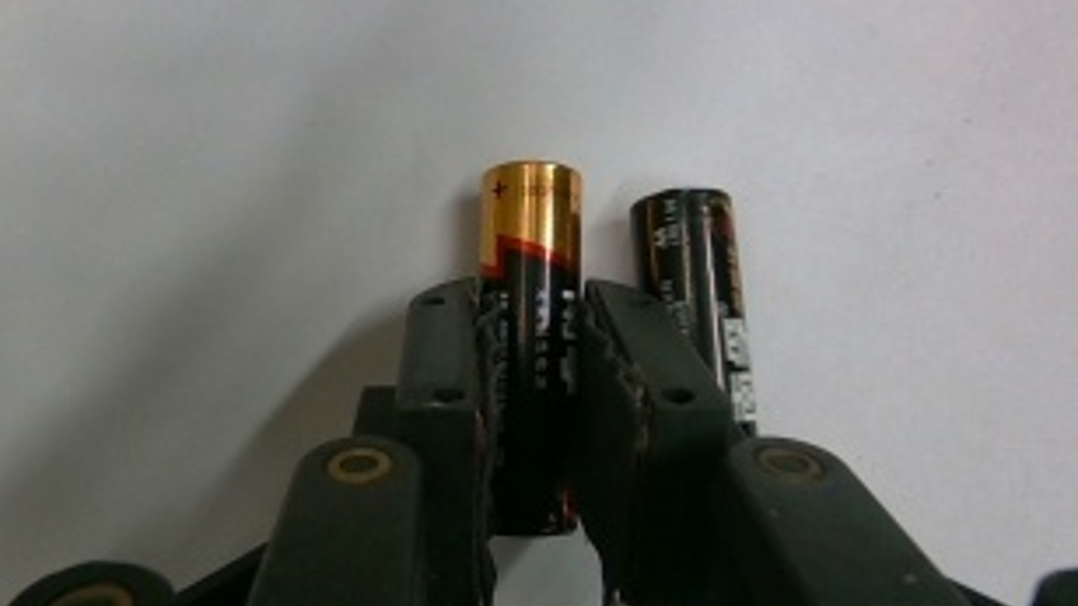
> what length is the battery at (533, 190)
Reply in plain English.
Measured along its longest side, the battery at (533, 190) is about 1.7 inches.
